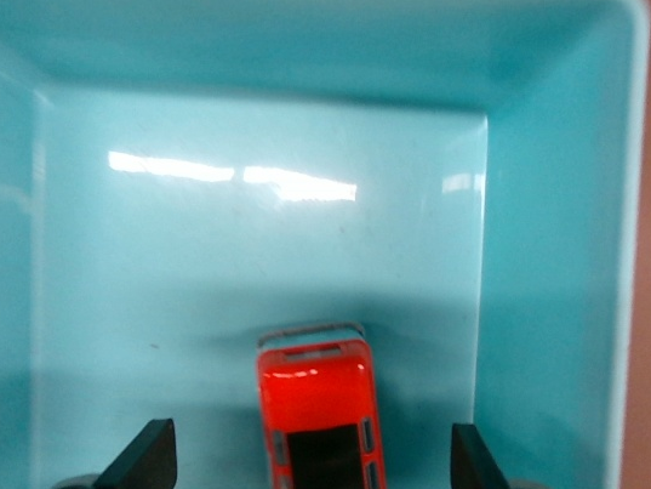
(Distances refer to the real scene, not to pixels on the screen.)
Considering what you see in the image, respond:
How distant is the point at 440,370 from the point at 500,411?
37 mm

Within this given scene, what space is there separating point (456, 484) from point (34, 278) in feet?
0.675

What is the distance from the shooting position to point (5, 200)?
0.207 m

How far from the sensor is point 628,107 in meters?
0.136

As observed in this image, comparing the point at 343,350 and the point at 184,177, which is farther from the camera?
the point at 184,177

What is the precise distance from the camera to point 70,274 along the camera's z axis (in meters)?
0.228

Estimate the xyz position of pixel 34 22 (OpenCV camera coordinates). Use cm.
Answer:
(-10.6, -8.1, 17.9)

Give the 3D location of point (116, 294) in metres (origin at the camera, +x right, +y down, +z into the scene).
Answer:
(-0.100, 0.024, 0.229)

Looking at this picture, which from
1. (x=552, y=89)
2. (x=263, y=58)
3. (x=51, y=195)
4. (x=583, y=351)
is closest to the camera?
(x=583, y=351)

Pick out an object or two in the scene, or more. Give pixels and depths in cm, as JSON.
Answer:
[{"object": "bus", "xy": [321, 450], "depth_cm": 17.9}, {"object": "box", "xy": [552, 262], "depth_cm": 17.0}]

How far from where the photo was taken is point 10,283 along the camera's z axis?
212 millimetres

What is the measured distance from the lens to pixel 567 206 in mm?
162

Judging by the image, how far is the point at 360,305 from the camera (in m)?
0.233

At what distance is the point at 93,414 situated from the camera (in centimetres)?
22.8

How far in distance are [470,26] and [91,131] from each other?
176 mm

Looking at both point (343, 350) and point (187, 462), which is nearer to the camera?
point (343, 350)

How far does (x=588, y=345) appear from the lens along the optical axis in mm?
147

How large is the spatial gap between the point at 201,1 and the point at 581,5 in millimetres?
119
